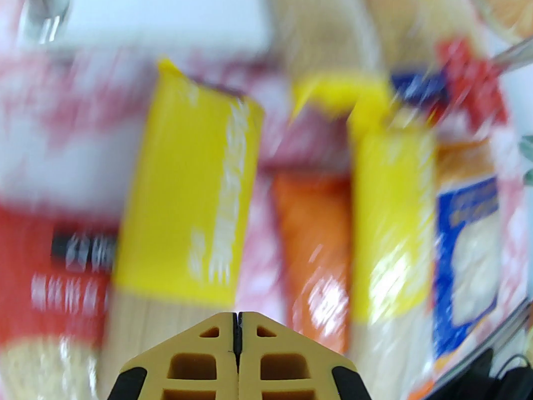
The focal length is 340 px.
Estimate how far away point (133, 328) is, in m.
0.16
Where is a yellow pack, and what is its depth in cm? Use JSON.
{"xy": [182, 235], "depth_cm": 17.1}
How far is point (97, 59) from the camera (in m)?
0.24
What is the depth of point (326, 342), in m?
0.23
